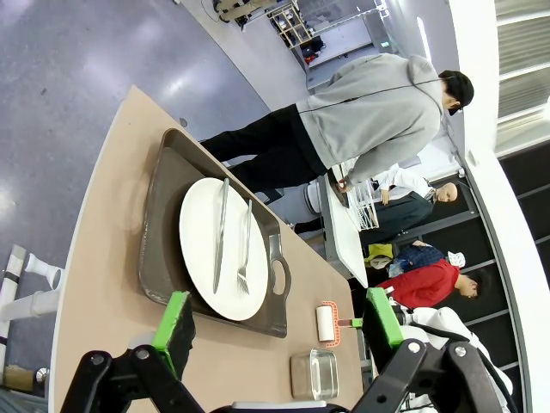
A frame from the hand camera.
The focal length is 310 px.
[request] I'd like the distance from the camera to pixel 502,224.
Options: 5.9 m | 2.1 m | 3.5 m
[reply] 3.5 m
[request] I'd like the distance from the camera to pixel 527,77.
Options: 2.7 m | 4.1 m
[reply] 2.7 m
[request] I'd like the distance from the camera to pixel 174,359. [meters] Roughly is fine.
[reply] 0.1 m
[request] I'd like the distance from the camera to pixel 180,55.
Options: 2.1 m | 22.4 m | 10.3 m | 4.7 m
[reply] 2.1 m
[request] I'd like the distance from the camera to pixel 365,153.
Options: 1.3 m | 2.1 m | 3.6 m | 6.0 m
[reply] 1.3 m
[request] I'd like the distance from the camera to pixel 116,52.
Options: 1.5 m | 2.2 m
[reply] 1.5 m
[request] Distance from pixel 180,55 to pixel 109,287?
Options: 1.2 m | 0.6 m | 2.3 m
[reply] 2.3 m
